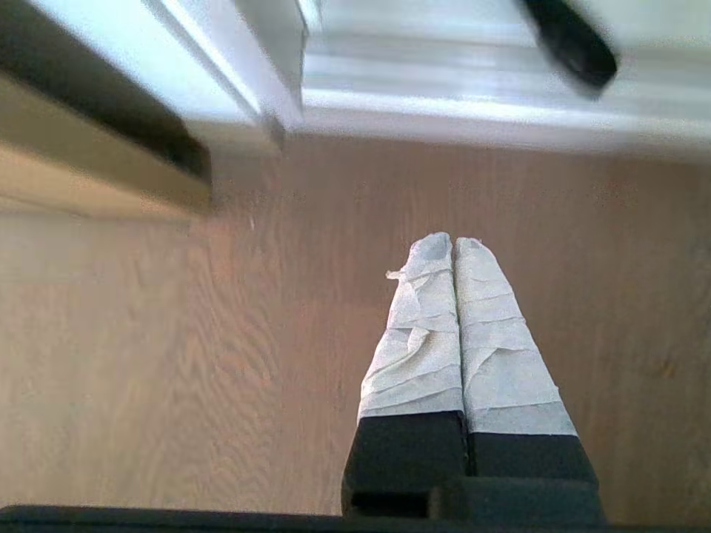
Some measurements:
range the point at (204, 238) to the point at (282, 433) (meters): 0.260
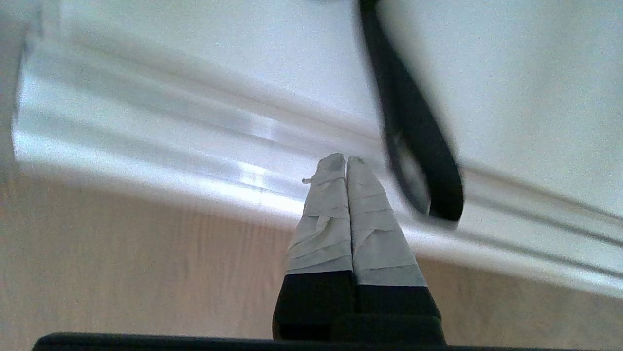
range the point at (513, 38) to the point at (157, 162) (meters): 0.314
